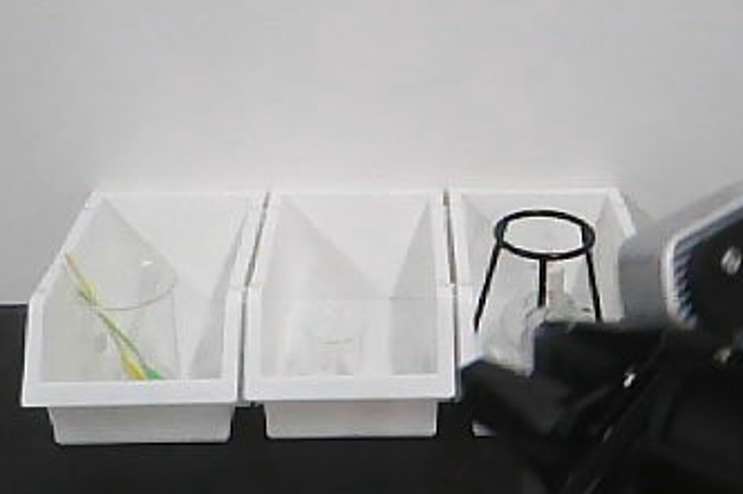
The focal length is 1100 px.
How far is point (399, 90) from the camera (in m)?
0.957
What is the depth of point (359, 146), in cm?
97.3
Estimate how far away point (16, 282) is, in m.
1.022
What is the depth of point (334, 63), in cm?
94.1
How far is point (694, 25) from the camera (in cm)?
93.4
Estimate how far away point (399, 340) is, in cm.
96.4
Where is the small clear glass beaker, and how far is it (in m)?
(334, 356), 0.926 m
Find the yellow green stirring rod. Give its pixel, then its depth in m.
(139, 367), 0.899 m
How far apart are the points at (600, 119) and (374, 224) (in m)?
0.221
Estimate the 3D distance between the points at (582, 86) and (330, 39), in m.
0.221
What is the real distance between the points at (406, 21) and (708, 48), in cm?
25.9
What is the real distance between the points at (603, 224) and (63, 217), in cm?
48.3
